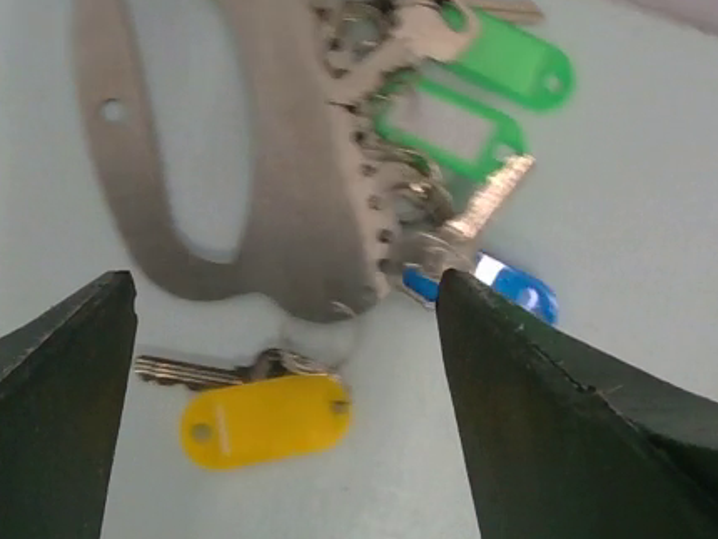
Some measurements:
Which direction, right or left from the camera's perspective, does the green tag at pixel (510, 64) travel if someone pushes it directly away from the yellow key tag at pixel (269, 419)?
Right

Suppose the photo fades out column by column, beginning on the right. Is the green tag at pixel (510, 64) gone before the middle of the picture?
Yes

